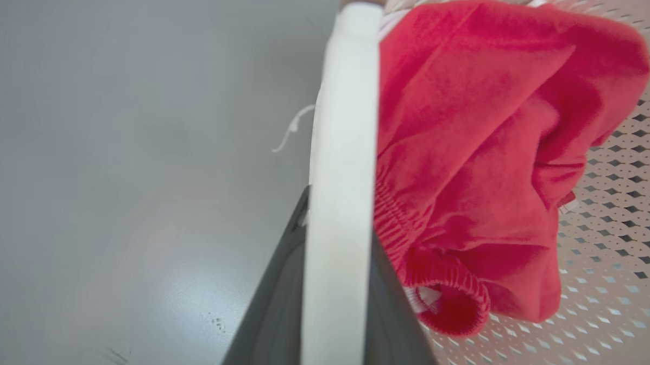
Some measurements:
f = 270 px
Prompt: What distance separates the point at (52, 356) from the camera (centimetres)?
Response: 20.0 centimetres

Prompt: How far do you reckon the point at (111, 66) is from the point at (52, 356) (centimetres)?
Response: 24.4 centimetres

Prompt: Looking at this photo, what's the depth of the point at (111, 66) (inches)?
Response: 8.1 inches

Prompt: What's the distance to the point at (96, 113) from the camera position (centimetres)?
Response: 20.7 centimetres

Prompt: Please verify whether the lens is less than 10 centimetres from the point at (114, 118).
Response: No

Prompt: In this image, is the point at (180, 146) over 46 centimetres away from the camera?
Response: No

